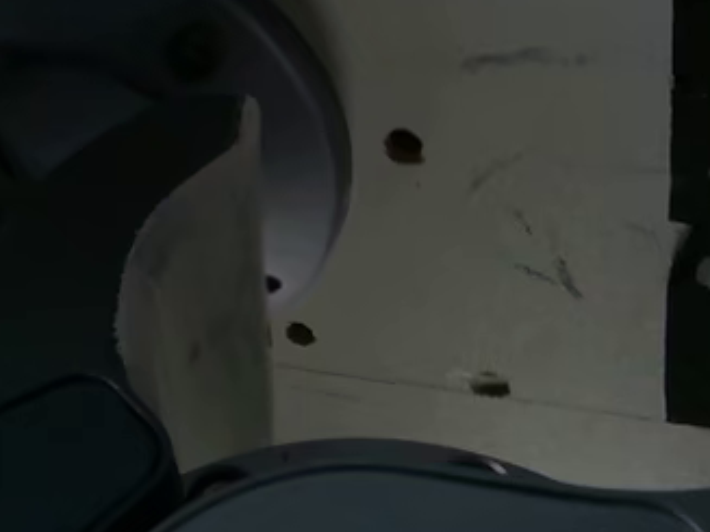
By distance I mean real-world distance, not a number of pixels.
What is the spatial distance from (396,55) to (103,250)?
10.3 centimetres

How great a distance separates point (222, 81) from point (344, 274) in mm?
65

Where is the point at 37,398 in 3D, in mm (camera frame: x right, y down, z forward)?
(-27, 11, 71)

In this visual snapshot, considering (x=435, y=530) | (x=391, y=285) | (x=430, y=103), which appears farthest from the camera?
(x=391, y=285)

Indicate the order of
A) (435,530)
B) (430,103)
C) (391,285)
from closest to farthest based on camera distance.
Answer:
1. (435,530)
2. (430,103)
3. (391,285)

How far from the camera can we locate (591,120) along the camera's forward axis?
0.556 ft

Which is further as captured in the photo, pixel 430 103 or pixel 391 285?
pixel 391 285

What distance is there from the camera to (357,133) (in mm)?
188

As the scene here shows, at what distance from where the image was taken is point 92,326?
77 mm

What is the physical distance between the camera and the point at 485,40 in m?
0.165

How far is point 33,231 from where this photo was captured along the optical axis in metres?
0.088

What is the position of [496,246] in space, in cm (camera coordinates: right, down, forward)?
(3.1, -0.5, 19.5)

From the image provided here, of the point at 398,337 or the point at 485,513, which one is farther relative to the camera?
the point at 398,337

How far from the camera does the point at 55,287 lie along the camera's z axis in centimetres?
8.1

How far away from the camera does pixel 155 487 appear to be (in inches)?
2.58

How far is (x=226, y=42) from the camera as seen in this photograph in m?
0.169

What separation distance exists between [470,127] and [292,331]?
84 mm

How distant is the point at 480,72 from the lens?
0.170 meters

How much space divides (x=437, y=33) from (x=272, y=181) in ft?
0.157

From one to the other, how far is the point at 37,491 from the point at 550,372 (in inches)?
6.53

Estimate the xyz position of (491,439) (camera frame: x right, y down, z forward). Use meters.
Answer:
(0.035, 0.046, 0.236)

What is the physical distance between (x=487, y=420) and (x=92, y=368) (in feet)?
0.561
